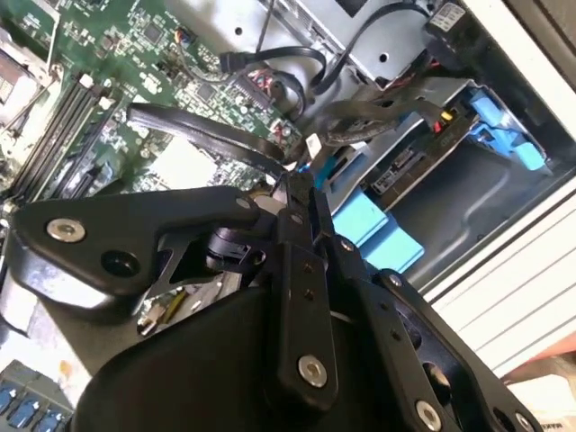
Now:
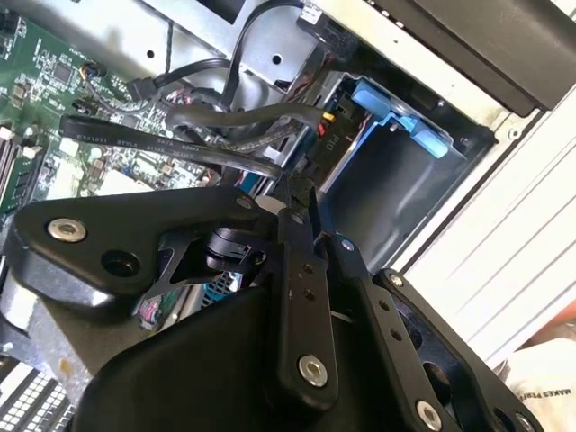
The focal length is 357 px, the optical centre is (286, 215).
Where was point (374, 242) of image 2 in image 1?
[443, 238]
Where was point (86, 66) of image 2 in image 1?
[181, 30]
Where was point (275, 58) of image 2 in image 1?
[382, 57]
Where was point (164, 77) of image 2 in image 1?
[255, 55]
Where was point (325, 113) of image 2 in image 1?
[444, 113]
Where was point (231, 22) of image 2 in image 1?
[351, 15]
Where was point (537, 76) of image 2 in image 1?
out of view
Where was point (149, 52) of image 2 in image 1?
[238, 29]
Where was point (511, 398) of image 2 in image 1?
on the gripper
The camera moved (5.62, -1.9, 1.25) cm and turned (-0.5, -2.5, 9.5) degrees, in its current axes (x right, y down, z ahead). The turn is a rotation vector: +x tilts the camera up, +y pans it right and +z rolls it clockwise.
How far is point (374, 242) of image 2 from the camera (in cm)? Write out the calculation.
Same point in image 1: (443, 238)
Lens distortion: small
Without the rotation = (443, 238) rotated by (0.5, 2.5, -9.5) degrees = (463, 207)
Disparity in x = 463 - 374 = 89 px
Pixels from centre = 463 - 286 = 177 px
Depth = (focal length * move right - pixels from centre * move ahead) / disparity = (357 * 5.62 - 177 * 1.25) / 89 = (2006.34 - 221.25) / 89 = 1785.09 / 89 = 20.1 cm
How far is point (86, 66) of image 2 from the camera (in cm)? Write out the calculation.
Same point in image 1: (181, 30)
Lens distortion: small
Without the rotation = (181, 30) rotated by (0.5, 2.5, -9.5) degrees = (168, 47)
Disparity in x = 168 - 86 = 82 px
Pixels from centre = 168 - 286 = -118 px
Depth = (focal length * move right - pixels from centre * move ahead) / disparity = (357 * 5.62 - (-118) * 1.25) / 82 = (2006.34 - (-147.5)) / 82 = 2153.84 / 82 = 26.3 cm
